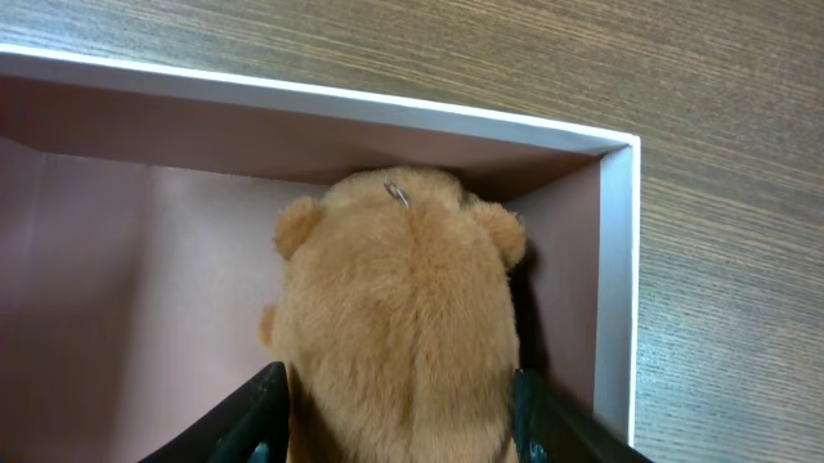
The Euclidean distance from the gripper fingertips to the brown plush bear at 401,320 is 1.6 centimetres.
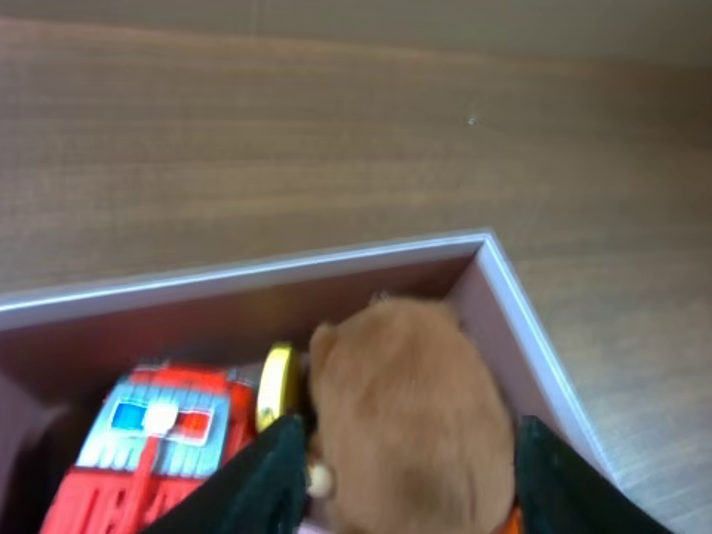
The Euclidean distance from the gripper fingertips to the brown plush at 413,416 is 7.8 centimetres.
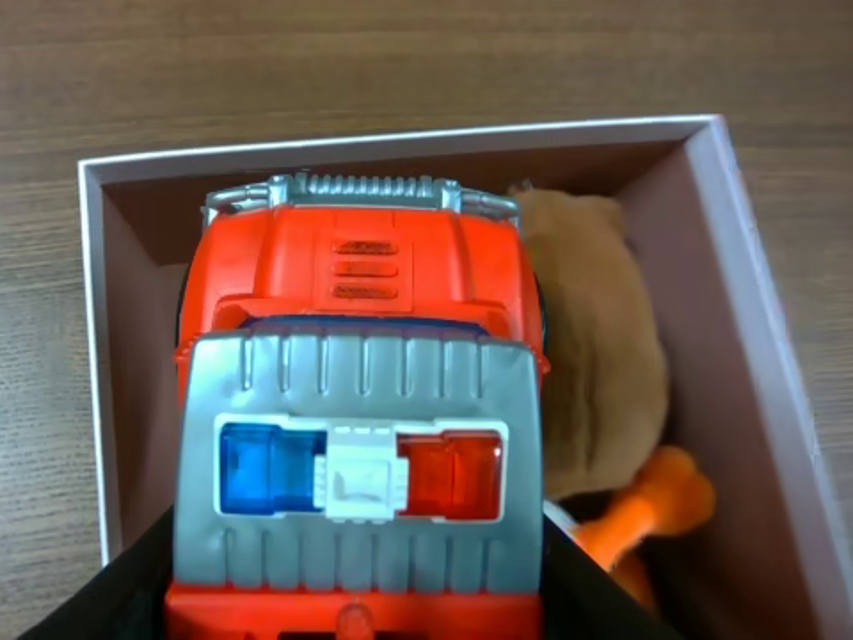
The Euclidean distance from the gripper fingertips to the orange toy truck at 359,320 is 3.9 centimetres.
